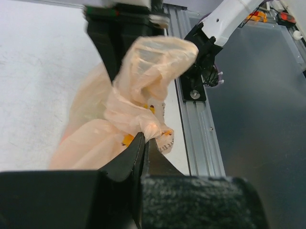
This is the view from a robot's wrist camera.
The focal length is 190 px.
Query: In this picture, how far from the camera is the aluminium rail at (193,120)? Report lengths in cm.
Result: 50.3 cm.
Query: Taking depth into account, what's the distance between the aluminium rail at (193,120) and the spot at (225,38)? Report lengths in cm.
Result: 21.1 cm.
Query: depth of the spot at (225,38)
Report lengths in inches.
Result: 16.3 in.
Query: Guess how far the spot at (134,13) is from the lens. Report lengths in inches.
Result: 6.4 in.
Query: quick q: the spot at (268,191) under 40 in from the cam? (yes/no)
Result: Yes.
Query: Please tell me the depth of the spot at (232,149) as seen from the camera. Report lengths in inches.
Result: 19.2 in.
